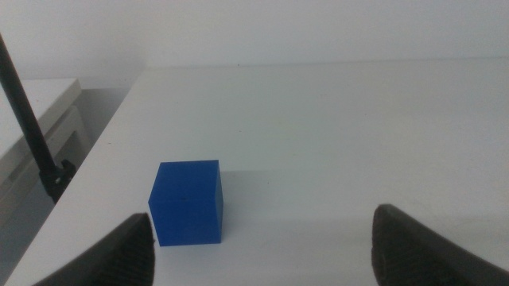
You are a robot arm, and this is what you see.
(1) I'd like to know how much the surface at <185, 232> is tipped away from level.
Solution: 89 deg
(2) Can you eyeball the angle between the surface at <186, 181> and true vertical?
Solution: 88 deg
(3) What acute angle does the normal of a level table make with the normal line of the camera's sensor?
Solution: 56 deg
